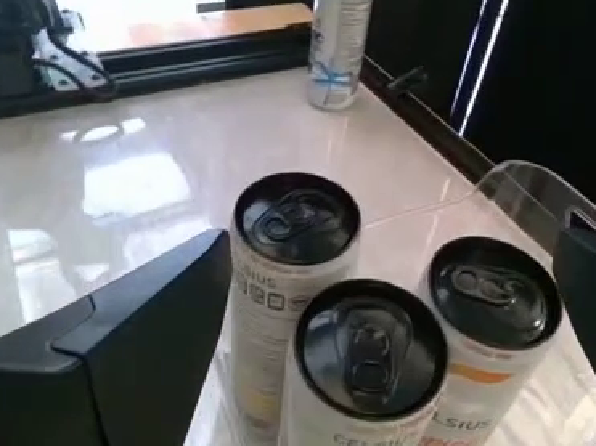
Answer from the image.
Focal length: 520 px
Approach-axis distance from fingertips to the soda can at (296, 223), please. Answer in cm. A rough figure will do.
10
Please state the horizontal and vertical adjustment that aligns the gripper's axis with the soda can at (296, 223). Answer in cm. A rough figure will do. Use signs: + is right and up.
-3, -5
